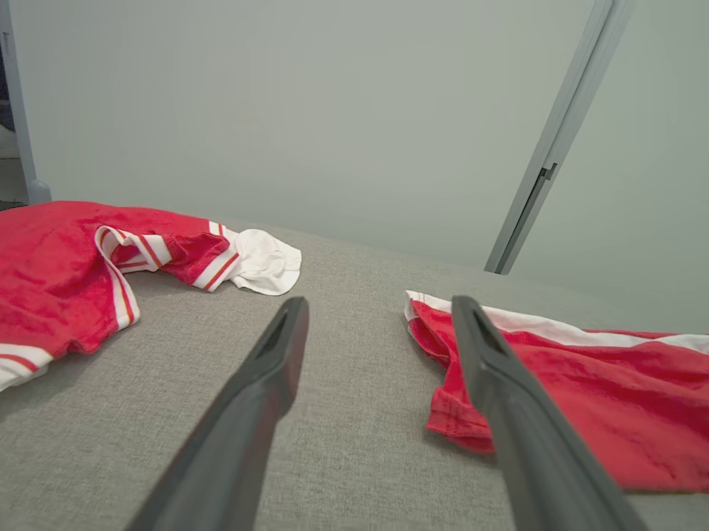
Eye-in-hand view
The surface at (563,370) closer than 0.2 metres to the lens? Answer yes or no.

No.

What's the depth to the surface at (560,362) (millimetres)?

The camera is 266 millimetres from the surface at (560,362).

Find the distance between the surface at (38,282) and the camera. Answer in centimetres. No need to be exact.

Looks like 26 centimetres.

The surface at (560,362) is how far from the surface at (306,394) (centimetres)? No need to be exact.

Estimated: 19 centimetres.

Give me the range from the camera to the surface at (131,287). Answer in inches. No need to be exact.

Looks like 12 inches.

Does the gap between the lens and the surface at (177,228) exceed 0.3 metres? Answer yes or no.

Yes.

